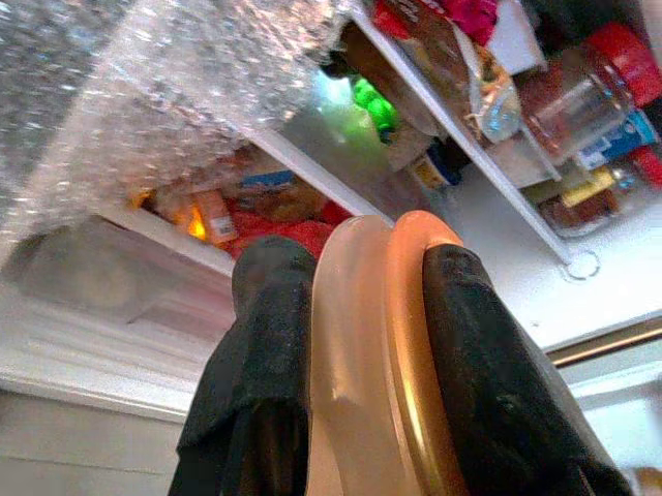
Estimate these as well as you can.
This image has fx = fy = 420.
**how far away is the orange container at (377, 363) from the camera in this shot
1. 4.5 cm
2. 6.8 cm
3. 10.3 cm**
2

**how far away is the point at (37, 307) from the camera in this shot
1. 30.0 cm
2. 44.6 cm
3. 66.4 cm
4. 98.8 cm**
3

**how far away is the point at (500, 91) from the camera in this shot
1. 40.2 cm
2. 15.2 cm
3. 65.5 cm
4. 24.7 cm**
1

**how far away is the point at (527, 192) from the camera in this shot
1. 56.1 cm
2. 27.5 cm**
1

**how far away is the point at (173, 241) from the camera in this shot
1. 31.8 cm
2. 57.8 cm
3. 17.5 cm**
2

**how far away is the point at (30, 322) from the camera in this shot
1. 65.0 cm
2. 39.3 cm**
1

